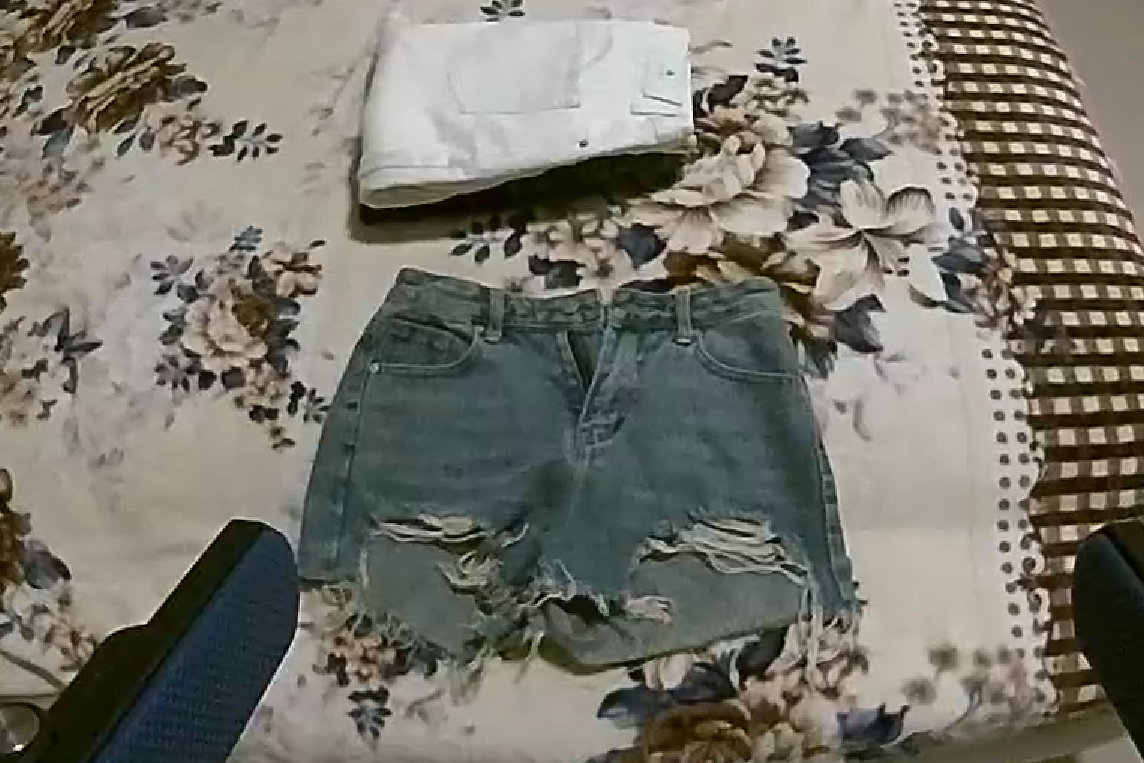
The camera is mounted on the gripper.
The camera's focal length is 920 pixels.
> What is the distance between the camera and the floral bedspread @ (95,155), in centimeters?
Roughly 88.7 centimeters.
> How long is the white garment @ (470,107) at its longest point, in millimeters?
About 305 millimeters.
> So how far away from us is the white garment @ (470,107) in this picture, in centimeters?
It's roughly 82.8 centimeters from the lens.
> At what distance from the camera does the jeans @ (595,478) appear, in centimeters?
About 69.9 centimeters.
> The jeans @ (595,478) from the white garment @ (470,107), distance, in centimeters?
Approximately 36.0 centimeters.
